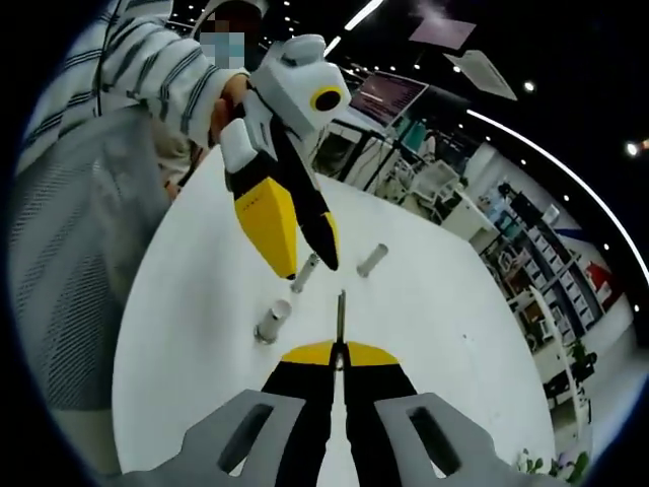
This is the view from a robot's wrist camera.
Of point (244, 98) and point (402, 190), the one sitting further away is point (402, 190).
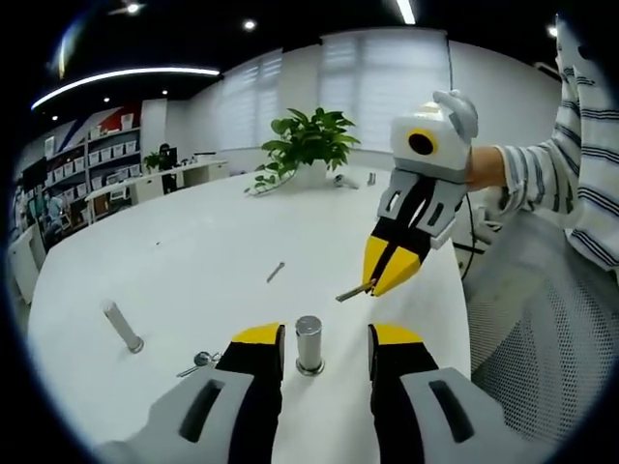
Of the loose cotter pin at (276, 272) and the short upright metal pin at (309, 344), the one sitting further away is the loose cotter pin.
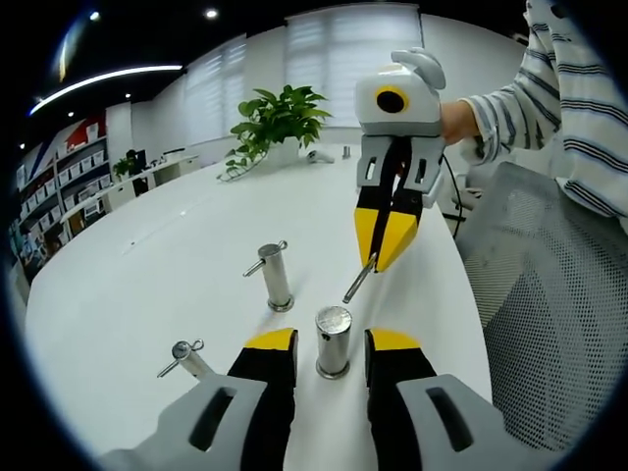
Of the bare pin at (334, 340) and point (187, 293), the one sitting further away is point (187, 293).
